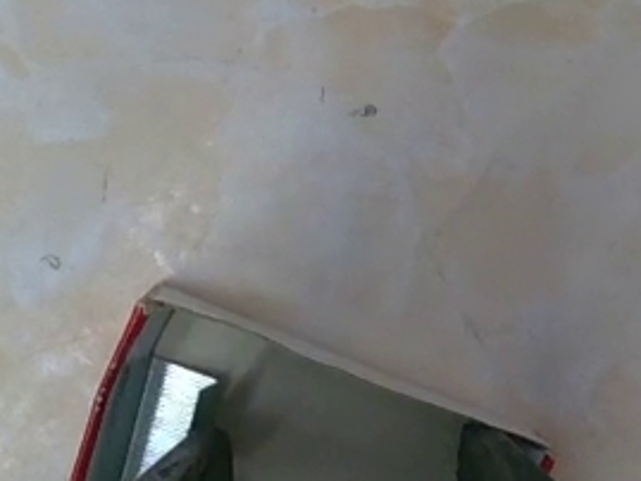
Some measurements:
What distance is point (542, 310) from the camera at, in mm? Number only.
146
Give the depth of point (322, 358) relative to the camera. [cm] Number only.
14.9
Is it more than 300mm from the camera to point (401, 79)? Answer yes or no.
no
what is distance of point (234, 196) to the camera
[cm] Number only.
14.7
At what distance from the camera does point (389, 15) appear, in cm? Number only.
14.2
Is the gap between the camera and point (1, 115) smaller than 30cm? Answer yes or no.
yes
